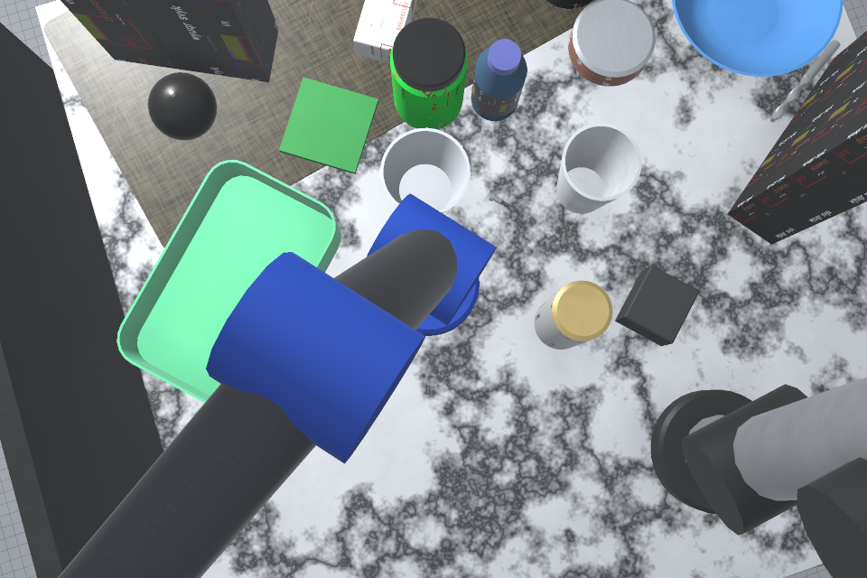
Please determine how far apart the can at 573,315 and the bin at 219,269 are. Give it in cm. 36.6
Please determine how far apart the ball at 182,106 and the tile at 329,125 are. Give it in cm. 14.7
Please determine how far apart the spot at pixel 718,49 and the spot at pixel 772,222 are. Give it in cm. 20.1
Please determine how far apart the spot at pixel 820,101 and the spot at pixel 429,21 are. Give it in cm. 38.1
Please determine how far apart the spot at pixel 574,167 and the spot at pixel 370,52 are. Give it in cm. 24.1
Where along the depth axis is the spot at pixel 370,52, counting from the camera? Give it in cm. 91.4
At what distance from the camera does the spot at pixel 429,21 appear? Give it in cm. 80.3
What's the range from the camera to the spot at pixel 718,49? Give it in cm. 93.0
